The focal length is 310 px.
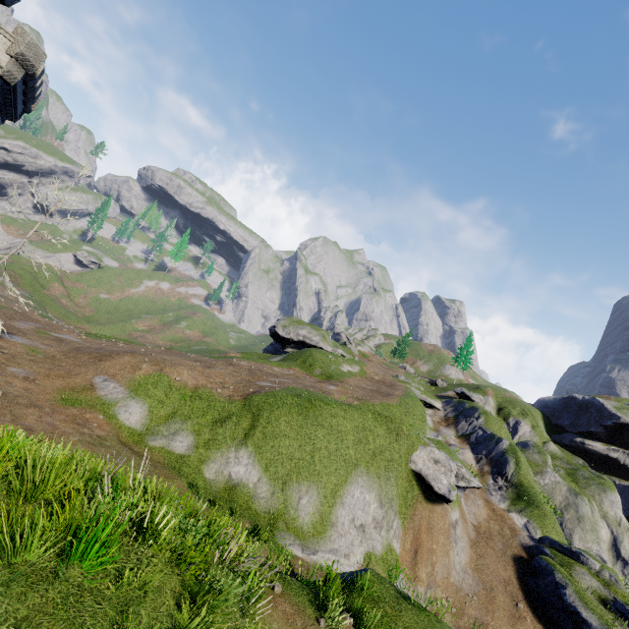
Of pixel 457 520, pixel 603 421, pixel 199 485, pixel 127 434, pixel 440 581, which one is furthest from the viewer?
pixel 603 421

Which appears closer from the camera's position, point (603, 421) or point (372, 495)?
point (372, 495)

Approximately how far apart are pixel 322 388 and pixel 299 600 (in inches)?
769

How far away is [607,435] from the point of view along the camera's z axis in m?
43.1

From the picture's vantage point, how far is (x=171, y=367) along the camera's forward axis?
20688 mm

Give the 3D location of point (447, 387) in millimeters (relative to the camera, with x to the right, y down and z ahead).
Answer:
(23792, 13081, 56188)

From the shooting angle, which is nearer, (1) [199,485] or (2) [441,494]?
(1) [199,485]

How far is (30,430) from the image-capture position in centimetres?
1192

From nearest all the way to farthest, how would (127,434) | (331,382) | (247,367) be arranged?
(127,434) < (247,367) < (331,382)

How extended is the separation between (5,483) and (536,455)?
49550 mm

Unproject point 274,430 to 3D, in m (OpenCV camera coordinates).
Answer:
(-2.36, 6.91, 18.66)

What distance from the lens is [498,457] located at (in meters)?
30.3

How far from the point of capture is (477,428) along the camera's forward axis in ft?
120

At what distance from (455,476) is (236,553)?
58.1 ft

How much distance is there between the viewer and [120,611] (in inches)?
182

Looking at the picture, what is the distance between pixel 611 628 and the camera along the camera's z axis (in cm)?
1545

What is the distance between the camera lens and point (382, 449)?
20.1 meters

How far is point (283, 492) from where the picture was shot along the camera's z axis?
16672mm

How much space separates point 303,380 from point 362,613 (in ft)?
69.2

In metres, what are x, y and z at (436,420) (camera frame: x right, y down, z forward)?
(16.06, 13.87, 41.28)

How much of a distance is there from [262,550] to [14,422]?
10.9m

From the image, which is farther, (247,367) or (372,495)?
(247,367)

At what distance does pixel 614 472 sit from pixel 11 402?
6496 cm
